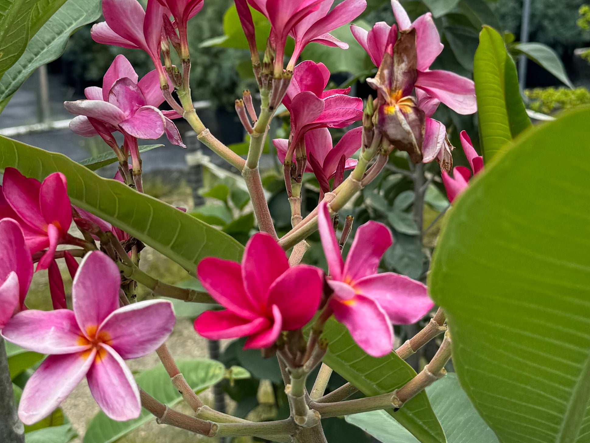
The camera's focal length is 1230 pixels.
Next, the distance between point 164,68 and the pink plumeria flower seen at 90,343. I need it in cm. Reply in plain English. About 17.5 centimetres apart.
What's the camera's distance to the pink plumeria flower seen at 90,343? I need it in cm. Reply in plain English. I'd say 54.7 centimetres.
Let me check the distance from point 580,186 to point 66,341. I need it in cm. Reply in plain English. Estimated: 23.6 centimetres.
